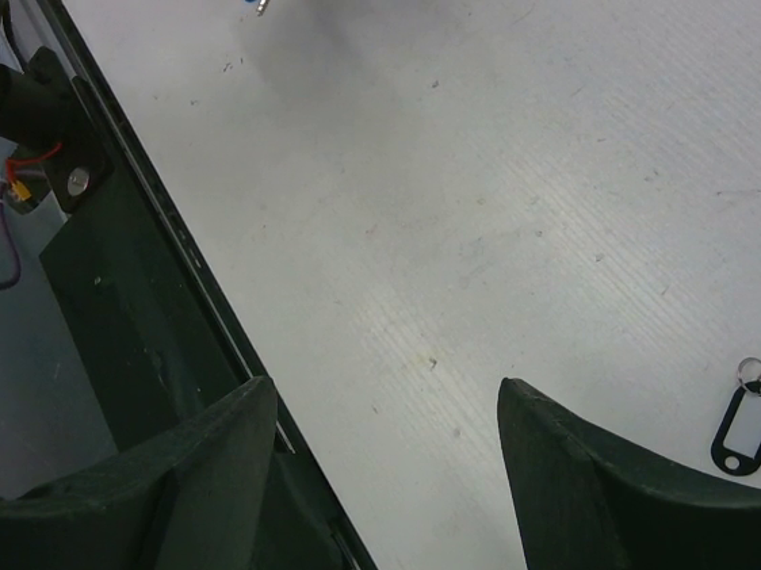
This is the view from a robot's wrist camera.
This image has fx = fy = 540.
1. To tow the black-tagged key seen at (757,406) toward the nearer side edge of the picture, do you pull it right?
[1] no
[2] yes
2
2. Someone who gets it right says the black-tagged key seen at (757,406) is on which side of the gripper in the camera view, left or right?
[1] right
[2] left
1
